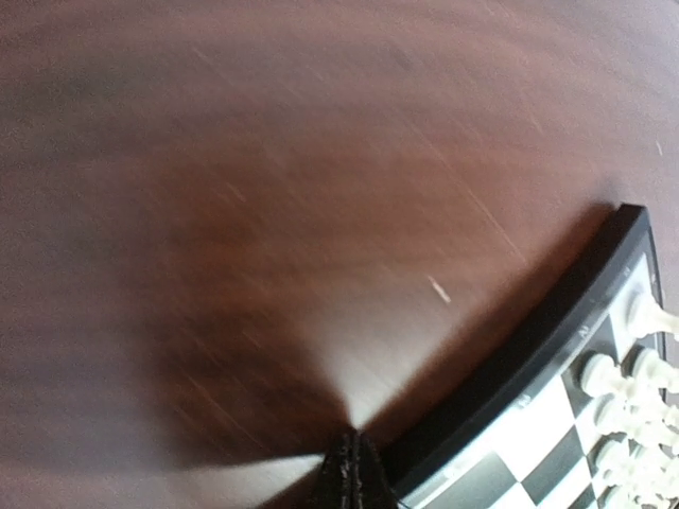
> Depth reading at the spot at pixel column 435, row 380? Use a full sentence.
The range from the camera to the spot at pixel column 435, row 380 is 10.2 centimeters.
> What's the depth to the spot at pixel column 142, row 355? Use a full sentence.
Measured from the camera, the spot at pixel column 142, row 355 is 7.5 centimeters away.
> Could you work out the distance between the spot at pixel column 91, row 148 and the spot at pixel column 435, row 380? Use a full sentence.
The spot at pixel column 435, row 380 lies at a distance from the spot at pixel column 91, row 148 of about 11.1 centimeters.
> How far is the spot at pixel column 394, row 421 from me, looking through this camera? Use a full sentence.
By my estimate, the spot at pixel column 394, row 421 is 10.0 centimeters from the camera.
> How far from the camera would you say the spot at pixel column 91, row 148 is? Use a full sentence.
The depth of the spot at pixel column 91, row 148 is 6.4 centimeters.
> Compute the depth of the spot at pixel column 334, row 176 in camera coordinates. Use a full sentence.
Measured from the camera, the spot at pixel column 334, row 176 is 8.3 centimeters away.
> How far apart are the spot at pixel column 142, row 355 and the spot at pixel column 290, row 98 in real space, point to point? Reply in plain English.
Straight-line distance, the spot at pixel column 142, row 355 to the spot at pixel column 290, row 98: 7.1 centimeters.
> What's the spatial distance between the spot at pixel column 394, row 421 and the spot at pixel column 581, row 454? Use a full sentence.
Taking depth into account, the spot at pixel column 394, row 421 and the spot at pixel column 581, row 454 are 9.8 centimeters apart.
